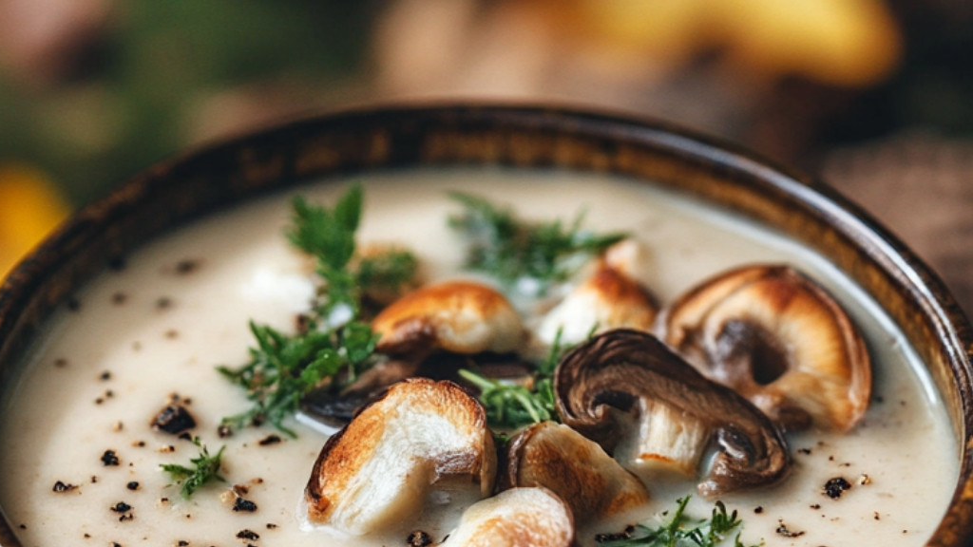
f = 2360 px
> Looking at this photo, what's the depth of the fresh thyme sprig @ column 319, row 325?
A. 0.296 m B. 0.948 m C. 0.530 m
A
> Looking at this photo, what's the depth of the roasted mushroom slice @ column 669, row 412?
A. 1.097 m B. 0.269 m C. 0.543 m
B
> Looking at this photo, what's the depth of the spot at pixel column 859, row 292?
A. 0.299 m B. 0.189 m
A
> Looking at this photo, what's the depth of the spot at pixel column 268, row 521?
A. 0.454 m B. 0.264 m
B
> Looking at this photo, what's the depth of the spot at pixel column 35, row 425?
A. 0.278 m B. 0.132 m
A
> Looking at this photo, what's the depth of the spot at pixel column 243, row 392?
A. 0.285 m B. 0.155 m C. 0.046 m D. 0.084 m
A
